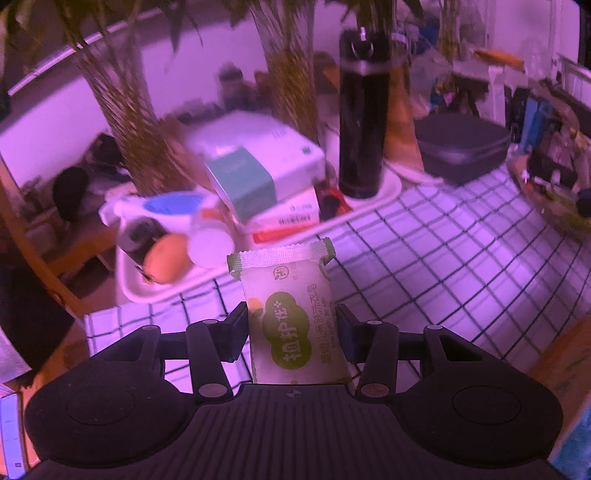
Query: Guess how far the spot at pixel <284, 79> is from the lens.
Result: about 37.1 cm
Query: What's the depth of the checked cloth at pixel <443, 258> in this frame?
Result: about 31.1 cm
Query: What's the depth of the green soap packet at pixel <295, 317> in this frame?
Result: about 14.2 cm
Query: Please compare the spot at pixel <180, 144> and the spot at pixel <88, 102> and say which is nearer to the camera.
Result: the spot at pixel <180, 144>
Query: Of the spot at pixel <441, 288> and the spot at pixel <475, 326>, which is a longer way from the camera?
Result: the spot at pixel <441, 288>
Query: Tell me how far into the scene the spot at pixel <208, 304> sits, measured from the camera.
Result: about 30.0 cm
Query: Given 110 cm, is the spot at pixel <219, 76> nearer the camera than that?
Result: yes
